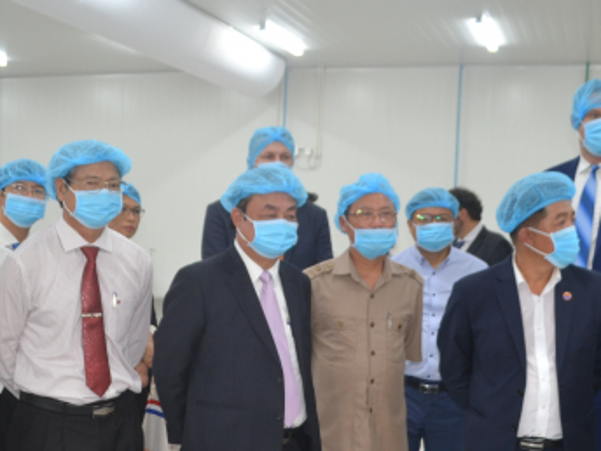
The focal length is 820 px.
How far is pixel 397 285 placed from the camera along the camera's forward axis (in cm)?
313

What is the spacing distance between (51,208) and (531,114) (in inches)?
280

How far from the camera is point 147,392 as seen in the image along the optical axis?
126 inches

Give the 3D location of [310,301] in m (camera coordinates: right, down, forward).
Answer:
(0.03, 0.27, 2.92)

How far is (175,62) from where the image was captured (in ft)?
27.0

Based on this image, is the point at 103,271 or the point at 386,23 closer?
the point at 103,271

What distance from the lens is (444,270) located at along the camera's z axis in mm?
4014

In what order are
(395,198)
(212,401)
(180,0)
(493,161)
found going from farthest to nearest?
(493,161), (180,0), (395,198), (212,401)

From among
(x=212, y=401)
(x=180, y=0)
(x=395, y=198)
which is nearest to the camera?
(x=212, y=401)

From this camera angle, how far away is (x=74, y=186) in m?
2.82

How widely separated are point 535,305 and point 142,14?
5.46m

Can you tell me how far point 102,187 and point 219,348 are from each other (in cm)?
73

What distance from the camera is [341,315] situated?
3.02 meters

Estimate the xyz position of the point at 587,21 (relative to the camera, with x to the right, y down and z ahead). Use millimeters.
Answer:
(2791, -1967, 8206)

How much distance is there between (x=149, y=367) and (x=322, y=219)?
4.76ft

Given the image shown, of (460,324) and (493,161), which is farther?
(493,161)

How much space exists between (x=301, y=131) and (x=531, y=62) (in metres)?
2.97

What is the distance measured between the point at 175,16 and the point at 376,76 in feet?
11.5

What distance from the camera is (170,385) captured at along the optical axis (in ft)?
8.43

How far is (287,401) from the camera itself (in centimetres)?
266

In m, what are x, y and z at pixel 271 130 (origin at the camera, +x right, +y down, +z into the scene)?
(-0.15, -0.48, 4.20)

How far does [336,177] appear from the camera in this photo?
420 inches

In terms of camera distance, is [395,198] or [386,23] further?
[386,23]
